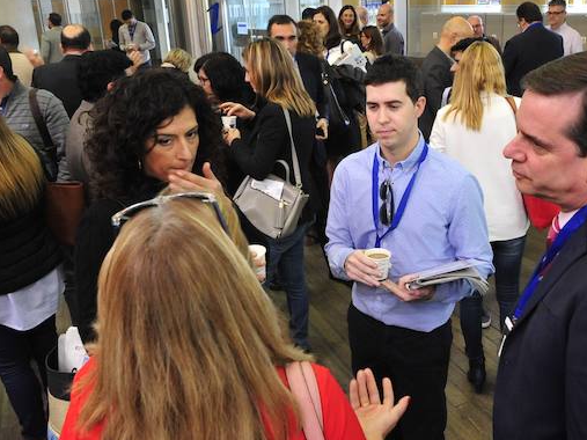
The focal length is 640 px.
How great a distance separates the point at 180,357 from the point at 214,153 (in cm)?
126

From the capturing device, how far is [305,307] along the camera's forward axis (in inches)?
137

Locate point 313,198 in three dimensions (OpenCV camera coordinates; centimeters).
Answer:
(10, -11, 350)

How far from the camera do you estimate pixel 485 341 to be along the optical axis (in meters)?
3.77

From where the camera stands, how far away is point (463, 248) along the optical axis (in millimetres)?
2130

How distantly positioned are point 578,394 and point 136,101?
1.31m

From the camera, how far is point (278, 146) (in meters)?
3.12

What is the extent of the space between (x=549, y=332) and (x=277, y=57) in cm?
233

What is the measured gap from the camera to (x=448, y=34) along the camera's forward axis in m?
4.83

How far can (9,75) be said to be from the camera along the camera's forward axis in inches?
129

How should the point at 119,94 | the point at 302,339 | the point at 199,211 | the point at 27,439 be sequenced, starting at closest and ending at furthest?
the point at 199,211
the point at 119,94
the point at 27,439
the point at 302,339

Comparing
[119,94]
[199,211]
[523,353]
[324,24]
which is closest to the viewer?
[199,211]

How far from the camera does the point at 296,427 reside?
1018 millimetres

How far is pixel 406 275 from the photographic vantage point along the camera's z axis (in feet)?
6.84

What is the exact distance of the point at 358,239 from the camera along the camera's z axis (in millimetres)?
2261

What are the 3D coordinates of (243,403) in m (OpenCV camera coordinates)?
(-0.08, 0.27, 0.95)

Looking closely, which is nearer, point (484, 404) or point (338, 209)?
point (338, 209)

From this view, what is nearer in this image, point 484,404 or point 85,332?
point 85,332

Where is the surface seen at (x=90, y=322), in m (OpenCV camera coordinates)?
(-0.56, 0.29, 1.73)

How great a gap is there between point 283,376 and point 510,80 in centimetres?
557

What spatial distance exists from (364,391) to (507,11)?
311 inches

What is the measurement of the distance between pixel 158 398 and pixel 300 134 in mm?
2444

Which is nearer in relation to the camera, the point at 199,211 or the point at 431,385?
the point at 199,211
